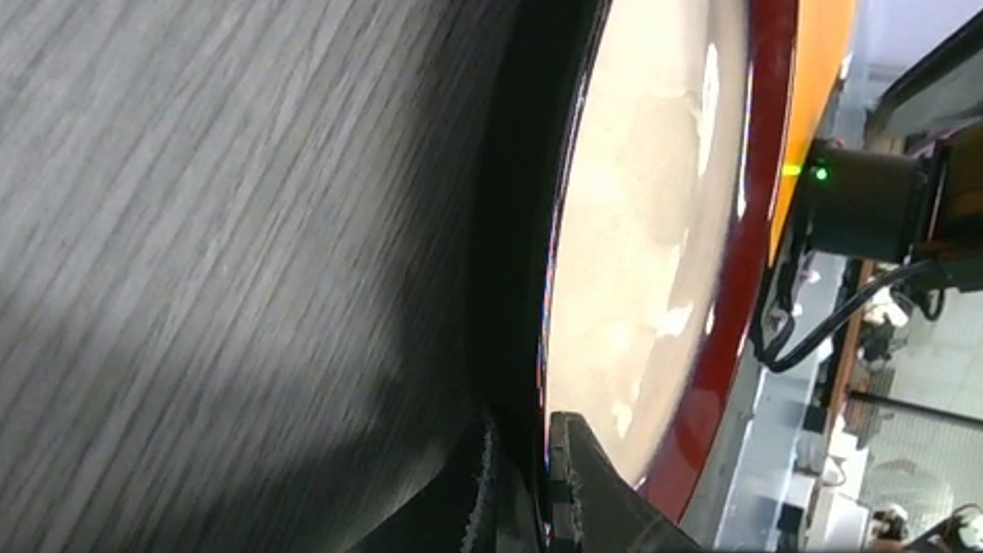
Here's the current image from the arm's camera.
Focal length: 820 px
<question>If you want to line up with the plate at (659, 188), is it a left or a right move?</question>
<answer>right</answer>
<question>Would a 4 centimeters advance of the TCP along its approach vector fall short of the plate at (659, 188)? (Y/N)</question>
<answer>Y</answer>
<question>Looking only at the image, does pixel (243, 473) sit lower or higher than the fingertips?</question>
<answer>lower</answer>
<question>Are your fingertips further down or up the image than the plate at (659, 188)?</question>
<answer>down</answer>
